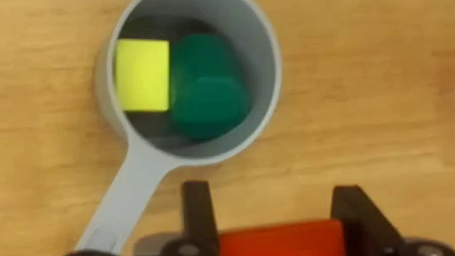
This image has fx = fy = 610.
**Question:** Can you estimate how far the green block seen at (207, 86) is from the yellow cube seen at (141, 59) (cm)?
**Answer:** 3cm

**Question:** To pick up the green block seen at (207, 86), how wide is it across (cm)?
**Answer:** 4cm

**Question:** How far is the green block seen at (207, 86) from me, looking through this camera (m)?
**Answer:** 0.29m

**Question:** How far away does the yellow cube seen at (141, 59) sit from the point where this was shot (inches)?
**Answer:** 12in

